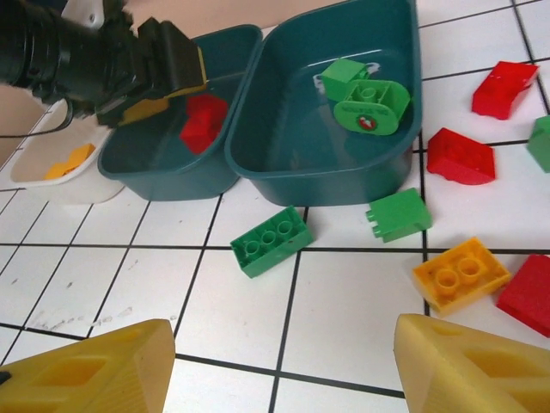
Depth to the point at (510,313), please. (in cm)
21.1 cm
Which is farther away in this picture, the point at (277,359) or the point at (186,279)?
the point at (186,279)
What's the camera's distance to the point at (27,232) in cm?
46.3 cm
Estimate the distance from the camera to the point at (94,19). (in cm)
26.6 cm
Which object, the point at (219,109) or the point at (346,243), has more distance to the camera?
the point at (219,109)
